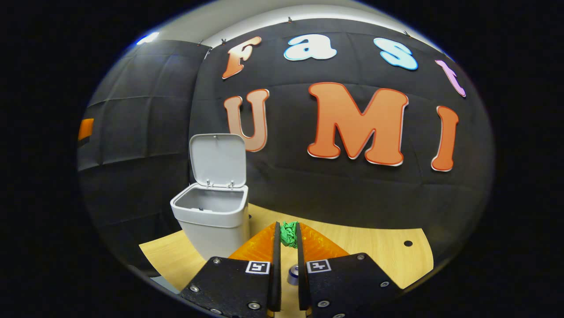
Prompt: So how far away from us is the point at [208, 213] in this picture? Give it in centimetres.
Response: 25.7 centimeters

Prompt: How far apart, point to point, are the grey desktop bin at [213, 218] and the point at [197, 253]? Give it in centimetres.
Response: 32.7 centimeters

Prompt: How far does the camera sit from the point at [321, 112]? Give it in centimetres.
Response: 44.5 centimeters

